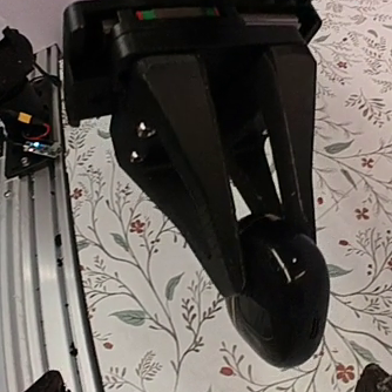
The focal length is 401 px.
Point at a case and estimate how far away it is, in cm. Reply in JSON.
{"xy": [281, 295], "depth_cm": 11.5}
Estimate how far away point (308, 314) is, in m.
0.115
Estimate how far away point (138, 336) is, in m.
0.320
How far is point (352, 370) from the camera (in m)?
0.268
